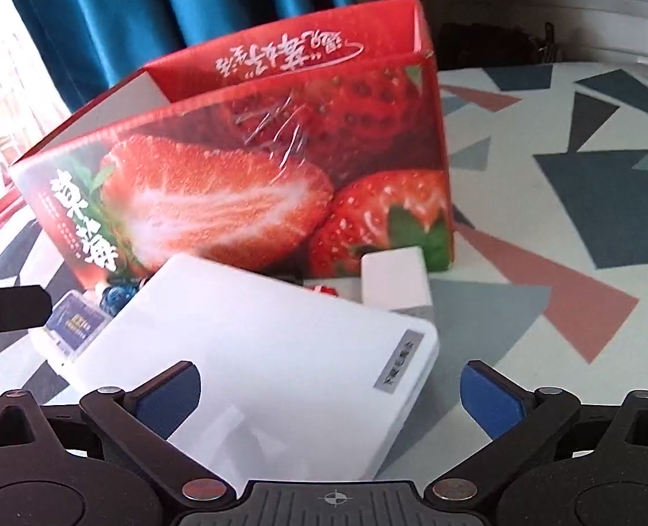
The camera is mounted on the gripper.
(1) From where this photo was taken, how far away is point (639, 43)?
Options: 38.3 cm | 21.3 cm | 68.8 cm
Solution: 68.8 cm
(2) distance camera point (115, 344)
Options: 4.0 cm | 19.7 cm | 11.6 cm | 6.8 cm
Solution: 19.7 cm
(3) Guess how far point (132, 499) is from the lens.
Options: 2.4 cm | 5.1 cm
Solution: 5.1 cm
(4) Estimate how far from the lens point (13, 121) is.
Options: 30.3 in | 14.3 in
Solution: 30.3 in
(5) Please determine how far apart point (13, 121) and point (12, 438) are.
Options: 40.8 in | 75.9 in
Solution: 40.8 in
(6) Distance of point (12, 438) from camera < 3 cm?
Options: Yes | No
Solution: No
